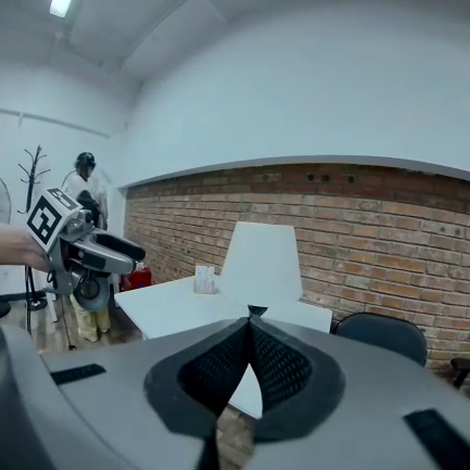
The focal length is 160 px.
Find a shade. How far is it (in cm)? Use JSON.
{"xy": [261, 275], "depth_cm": 34.1}
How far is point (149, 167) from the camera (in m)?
1.272
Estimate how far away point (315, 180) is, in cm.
75.1
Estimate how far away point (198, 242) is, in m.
1.129
